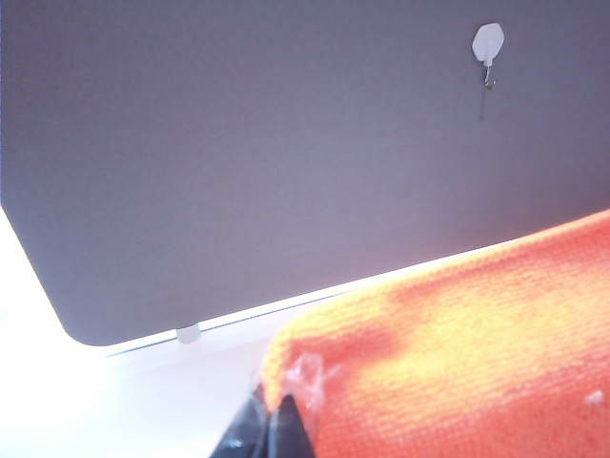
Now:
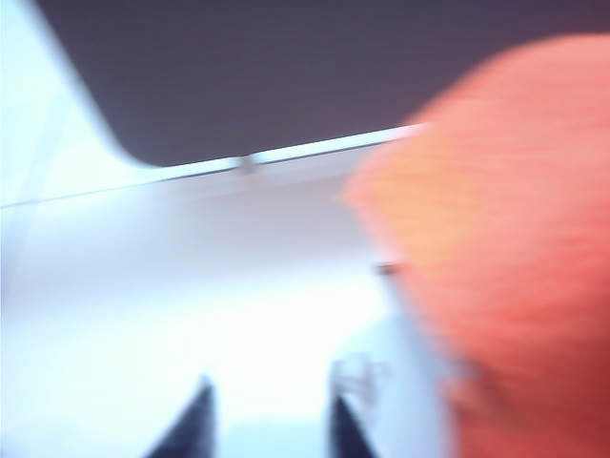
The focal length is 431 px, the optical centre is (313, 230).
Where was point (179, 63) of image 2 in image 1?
[126, 264]
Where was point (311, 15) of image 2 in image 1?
[234, 223]
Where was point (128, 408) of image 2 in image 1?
out of view
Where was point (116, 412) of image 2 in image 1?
out of view
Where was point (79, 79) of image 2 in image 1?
[37, 284]
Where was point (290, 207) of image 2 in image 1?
[224, 374]
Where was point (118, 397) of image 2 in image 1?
out of view
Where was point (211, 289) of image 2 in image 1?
out of view
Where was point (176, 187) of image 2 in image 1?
[118, 364]
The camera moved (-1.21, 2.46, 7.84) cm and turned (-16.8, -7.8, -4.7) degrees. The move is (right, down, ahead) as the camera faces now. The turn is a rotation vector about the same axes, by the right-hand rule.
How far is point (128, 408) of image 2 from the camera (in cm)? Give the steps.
In image 1: out of view, so can't triangulate
Estimated depth ≈ 25.8 cm
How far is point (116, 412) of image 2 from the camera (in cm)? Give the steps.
In image 1: out of view, so can't triangulate
Estimated depth ≈ 25.7 cm
